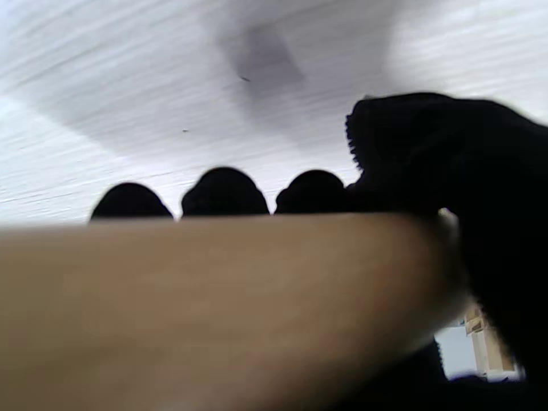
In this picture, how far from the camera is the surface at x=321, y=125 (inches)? 5.1 in
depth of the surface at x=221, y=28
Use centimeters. 8.1 cm
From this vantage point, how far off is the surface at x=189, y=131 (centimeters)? 12.5 cm
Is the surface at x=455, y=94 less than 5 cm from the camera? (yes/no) No
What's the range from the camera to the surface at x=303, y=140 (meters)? 0.139 m
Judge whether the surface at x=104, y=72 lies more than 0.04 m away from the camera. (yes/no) Yes
